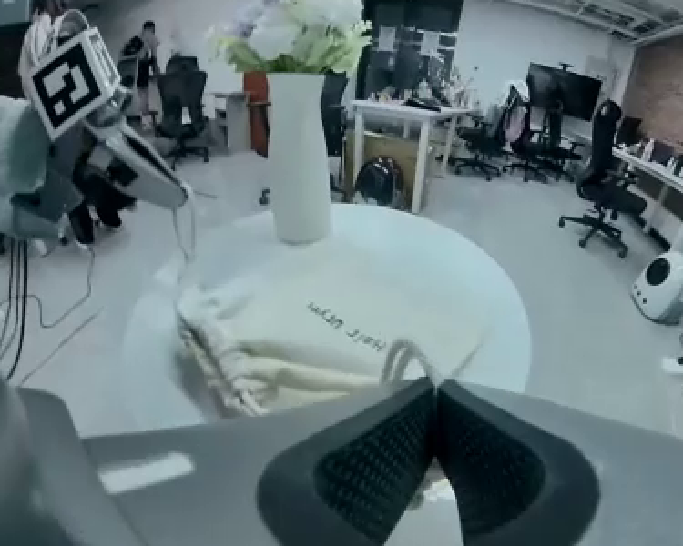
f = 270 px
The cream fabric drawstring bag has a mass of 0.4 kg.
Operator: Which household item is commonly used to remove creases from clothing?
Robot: A clothes iron
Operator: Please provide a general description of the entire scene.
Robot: A robotic gripper with dark, textured fingertips is positioned in front of a round white table that holds a cream fabric bag and a white vase of flowers. Another robotic arm bearing a black-and-white square marker is visible on the left. The background shows an office-like room with desks, black swivel chairs, screens and a brick wall on the right.
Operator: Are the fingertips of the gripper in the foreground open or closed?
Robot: Closed, with tips touching
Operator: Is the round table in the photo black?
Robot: No, the round table is white.
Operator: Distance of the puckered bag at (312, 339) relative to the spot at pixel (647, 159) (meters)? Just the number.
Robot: 3.13
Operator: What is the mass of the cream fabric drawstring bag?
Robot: The mass of the cream fabric drawstring bag is 0.4 kg.
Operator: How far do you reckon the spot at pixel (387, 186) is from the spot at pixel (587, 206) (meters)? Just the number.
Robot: 2.48
